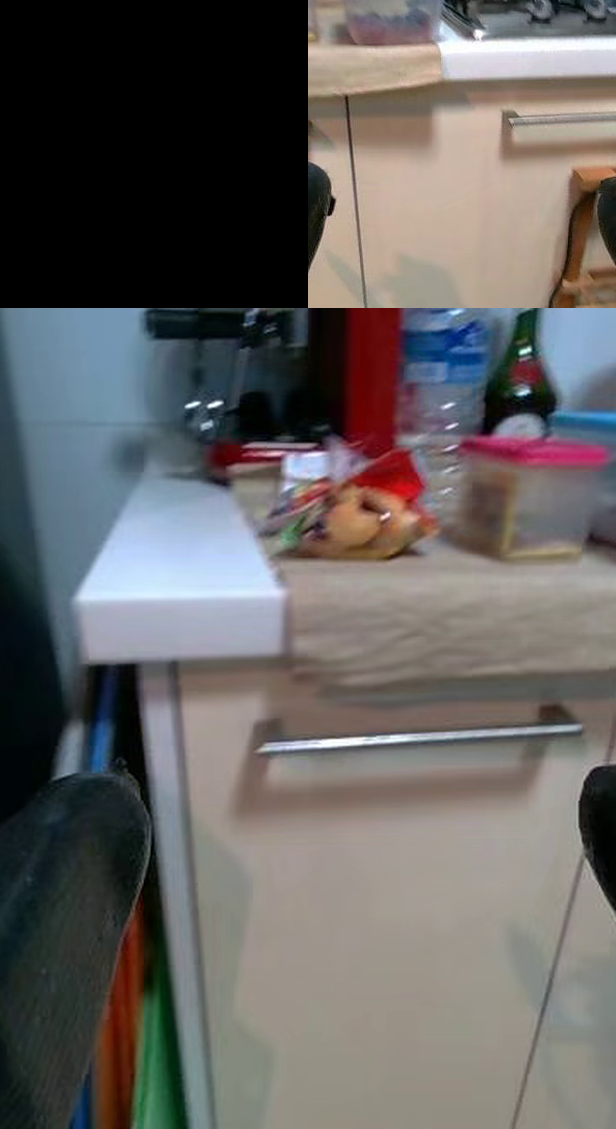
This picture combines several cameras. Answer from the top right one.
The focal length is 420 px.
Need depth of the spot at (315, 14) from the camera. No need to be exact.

around 46 cm

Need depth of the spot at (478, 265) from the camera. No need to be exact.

around 60 cm

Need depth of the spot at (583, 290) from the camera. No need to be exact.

around 62 cm

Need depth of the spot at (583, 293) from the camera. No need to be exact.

around 63 cm

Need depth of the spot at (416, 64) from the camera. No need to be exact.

around 43 cm

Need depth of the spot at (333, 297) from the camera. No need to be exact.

around 58 cm

